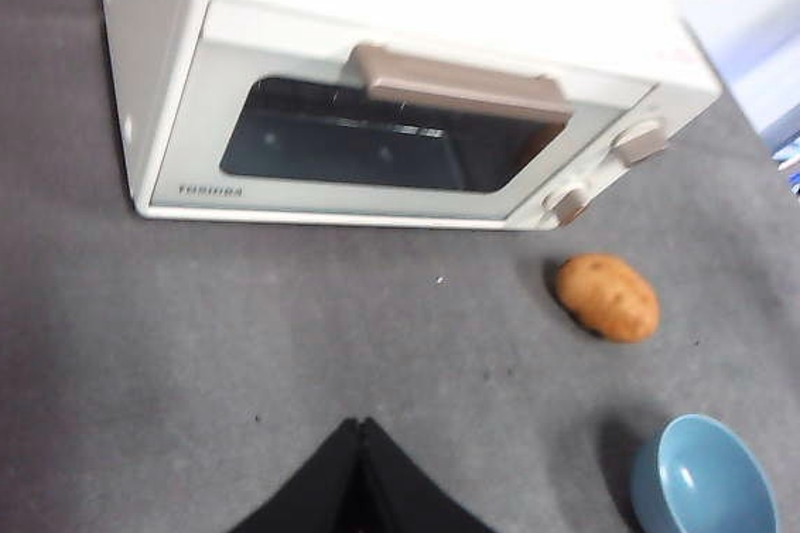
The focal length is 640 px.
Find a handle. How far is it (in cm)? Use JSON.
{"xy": [396, 77], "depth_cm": 31.8}
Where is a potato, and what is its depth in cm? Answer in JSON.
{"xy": [600, 289], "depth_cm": 55.2}
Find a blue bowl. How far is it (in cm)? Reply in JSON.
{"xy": [701, 492], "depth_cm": 52.6}
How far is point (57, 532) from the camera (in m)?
0.333
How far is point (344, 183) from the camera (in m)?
0.439
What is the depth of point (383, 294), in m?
0.497
